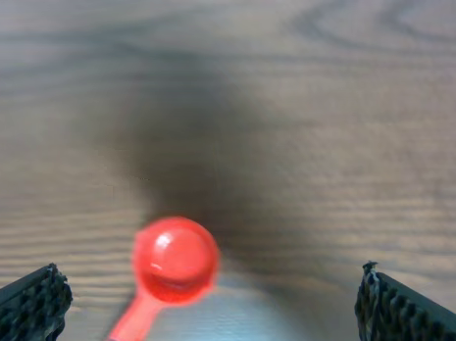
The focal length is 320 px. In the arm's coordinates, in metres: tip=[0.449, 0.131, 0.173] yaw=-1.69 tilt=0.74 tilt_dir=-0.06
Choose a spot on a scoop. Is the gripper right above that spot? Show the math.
Scoop: pixel (177, 253)
Spot straight below the gripper: (223, 276)
Gap right in the picture ≈ -0.037 m
Gap up in the picture ≈ 0.018 m
Picture right, in the arm's axes = (cos(yaw), sin(yaw)) = (cos(-1.69), sin(-1.69)) = (-0.119, -0.993)
Picture up, in the arm's axes = (-sin(yaw), cos(yaw)) = (0.993, -0.119)
Move = gap right * picture right + gap up * picture up = -0.037 * (-0.119, -0.993) + 0.018 * (0.993, -0.119) = (0.022, 0.035) m
New position = tip + move = (0.449, 0.131) + (0.022, 0.035) = (0.471, 0.166) m
Distance to move = sqrt(0.022^2 + 0.035^2) = 0.041 m
Lined up (within 0.02 m)? 0.041 >= 0.02, so no
